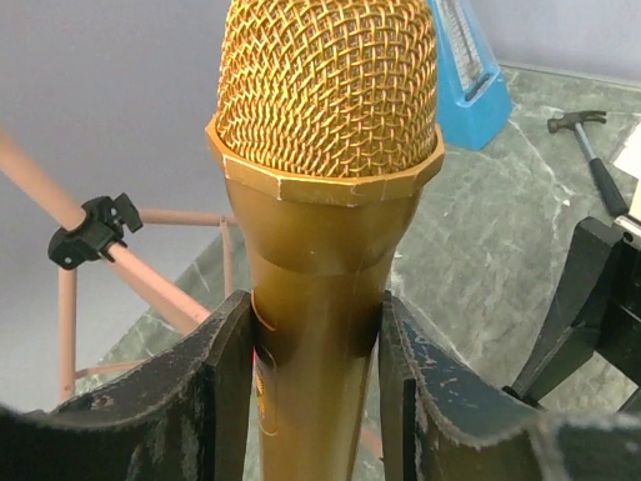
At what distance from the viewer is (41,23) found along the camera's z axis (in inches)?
21.08

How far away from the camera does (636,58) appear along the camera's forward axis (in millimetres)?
673

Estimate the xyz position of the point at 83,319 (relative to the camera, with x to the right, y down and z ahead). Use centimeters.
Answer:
(-28.9, 9.6, 66.9)

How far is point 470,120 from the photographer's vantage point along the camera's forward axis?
0.65 metres

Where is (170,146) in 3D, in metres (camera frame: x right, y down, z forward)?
(-0.184, -0.115, 0.673)

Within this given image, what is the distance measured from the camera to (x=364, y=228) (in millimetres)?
110

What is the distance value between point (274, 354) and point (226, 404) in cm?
3.7

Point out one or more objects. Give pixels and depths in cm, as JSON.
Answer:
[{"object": "gold microphone", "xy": [327, 75], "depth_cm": 9.7}]

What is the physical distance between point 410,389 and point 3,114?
575mm

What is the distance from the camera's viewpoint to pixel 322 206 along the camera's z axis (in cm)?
10.5

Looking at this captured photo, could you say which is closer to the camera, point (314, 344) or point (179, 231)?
point (314, 344)

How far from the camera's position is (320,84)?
9.7 cm

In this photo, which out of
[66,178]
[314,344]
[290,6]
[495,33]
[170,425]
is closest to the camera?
[170,425]

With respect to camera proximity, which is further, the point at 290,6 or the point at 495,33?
the point at 495,33

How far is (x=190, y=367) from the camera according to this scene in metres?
0.09

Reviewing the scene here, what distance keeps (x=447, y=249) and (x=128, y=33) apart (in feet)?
1.39

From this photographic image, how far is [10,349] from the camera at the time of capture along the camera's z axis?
2.038 feet

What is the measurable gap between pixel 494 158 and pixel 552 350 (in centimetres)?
42.9
